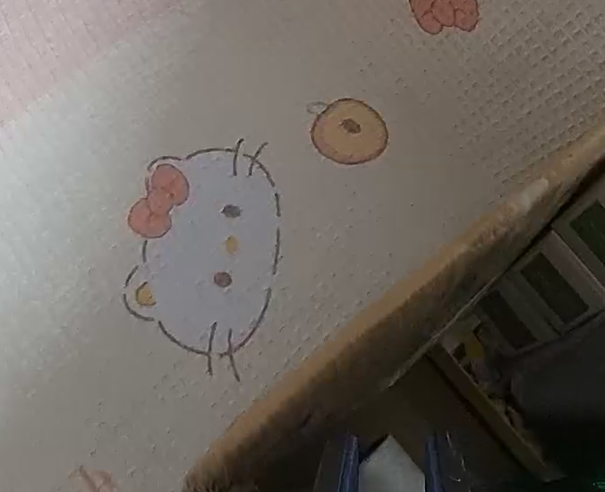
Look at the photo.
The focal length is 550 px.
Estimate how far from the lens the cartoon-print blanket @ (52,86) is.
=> About 36.1 centimeters
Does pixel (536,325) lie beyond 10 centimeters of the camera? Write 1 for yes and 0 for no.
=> 1
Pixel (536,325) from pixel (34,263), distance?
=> About 29.7 centimeters
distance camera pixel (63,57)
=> About 36.6 centimeters
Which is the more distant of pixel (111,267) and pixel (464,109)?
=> Pixel (464,109)
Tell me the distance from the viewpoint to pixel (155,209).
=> About 34.3 centimeters
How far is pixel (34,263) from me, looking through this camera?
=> About 31.3 centimeters
